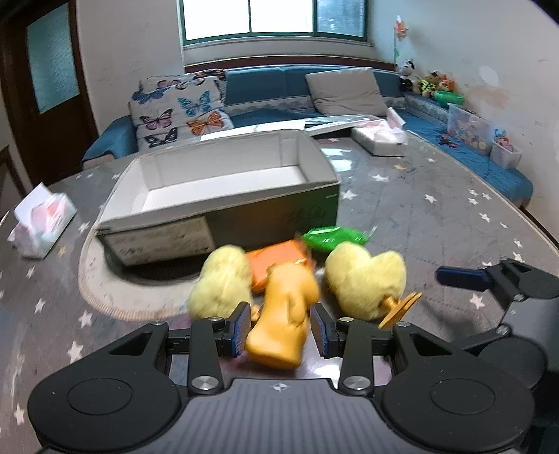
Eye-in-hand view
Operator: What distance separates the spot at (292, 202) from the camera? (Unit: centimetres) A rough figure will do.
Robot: 26 cm
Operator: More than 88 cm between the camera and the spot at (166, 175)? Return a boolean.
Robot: false
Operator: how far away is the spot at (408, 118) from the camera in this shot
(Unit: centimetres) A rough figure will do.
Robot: 175 cm
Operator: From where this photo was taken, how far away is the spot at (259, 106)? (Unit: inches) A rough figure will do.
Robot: 69 in
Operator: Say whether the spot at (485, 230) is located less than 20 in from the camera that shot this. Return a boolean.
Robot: true
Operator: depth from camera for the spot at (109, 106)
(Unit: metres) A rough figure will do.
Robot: 1.45 m
